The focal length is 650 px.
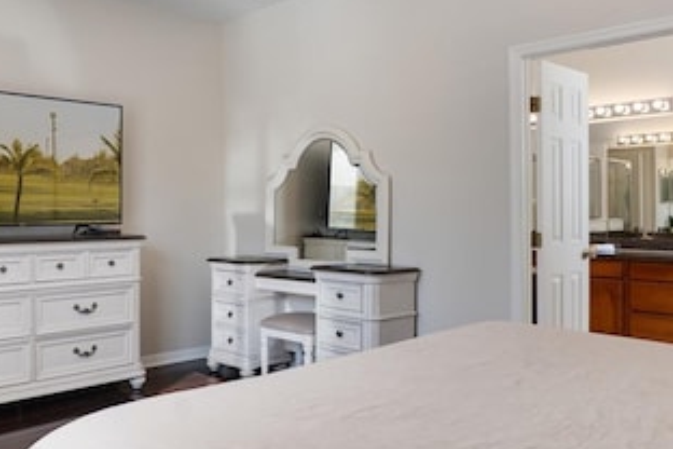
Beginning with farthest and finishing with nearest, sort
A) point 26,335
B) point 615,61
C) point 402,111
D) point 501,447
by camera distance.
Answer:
1. point 615,61
2. point 402,111
3. point 26,335
4. point 501,447

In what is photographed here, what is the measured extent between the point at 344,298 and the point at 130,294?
4.45ft

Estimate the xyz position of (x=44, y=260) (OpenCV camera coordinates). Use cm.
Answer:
(-171, 21, 355)

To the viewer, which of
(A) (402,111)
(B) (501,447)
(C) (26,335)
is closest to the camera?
(B) (501,447)

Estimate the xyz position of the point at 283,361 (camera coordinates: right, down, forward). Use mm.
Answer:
(-396, 962, 4564)

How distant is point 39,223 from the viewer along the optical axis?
12.6ft

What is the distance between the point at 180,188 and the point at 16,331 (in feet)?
5.92

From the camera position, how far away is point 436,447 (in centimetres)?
124

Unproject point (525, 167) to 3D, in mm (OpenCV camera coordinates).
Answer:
(963, -306, 3631)

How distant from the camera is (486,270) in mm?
3740

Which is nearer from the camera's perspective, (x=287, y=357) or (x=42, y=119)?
(x=42, y=119)

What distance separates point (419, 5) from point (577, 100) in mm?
1115

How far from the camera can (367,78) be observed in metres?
4.25

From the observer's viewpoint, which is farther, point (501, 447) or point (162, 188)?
point (162, 188)

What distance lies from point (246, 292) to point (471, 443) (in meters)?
3.25

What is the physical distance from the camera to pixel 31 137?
12.4 feet

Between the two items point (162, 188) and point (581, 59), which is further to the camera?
point (581, 59)

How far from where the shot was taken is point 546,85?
382 centimetres

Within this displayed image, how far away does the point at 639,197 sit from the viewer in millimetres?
5960

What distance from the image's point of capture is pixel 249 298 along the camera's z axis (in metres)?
4.40

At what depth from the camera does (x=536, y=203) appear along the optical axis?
146 inches

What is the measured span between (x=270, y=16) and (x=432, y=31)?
1427mm

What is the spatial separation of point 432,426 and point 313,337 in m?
2.60
